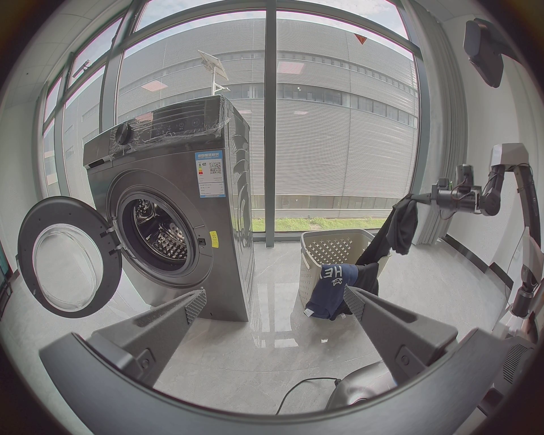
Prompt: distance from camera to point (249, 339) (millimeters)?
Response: approx. 510 mm

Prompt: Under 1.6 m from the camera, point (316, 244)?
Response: yes

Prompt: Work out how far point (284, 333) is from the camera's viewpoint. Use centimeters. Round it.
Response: approx. 54 cm

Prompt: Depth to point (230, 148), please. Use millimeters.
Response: approx. 334 mm

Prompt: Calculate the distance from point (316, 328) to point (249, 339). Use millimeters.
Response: approx. 300 mm

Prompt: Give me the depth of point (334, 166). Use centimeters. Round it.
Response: approx. 104 cm

